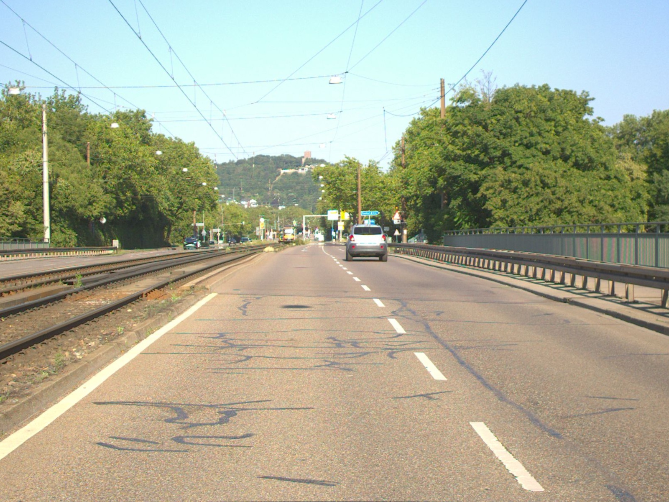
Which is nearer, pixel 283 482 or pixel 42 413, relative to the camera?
pixel 283 482

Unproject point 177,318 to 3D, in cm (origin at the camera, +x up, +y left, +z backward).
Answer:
(-103, 242, -2208)

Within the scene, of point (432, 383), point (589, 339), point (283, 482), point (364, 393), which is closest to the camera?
point (283, 482)

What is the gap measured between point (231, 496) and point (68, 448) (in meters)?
2.14

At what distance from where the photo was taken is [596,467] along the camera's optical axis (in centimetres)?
932

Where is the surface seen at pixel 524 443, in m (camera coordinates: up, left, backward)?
(-1.38, -1.37, -10.35)

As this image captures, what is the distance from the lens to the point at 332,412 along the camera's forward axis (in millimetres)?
11815

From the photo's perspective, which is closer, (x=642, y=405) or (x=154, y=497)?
(x=154, y=497)

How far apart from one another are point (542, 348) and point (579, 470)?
8574 millimetres

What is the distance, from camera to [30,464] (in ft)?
30.1

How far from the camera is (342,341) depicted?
61.4 feet

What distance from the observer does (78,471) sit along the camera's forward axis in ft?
29.5

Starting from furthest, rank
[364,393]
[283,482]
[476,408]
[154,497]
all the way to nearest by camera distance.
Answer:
[364,393]
[476,408]
[283,482]
[154,497]

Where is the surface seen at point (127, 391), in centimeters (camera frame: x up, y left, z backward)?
(-130, 192, -1330)

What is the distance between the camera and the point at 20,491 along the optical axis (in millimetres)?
8274

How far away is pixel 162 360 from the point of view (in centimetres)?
1609

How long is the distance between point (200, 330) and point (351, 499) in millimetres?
12330

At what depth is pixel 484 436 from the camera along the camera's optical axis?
10696 millimetres

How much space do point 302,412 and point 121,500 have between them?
3831mm

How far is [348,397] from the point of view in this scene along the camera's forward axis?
511 inches

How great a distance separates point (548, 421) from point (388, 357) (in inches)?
209

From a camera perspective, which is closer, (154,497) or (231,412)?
(154,497)

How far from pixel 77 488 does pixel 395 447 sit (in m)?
2.52
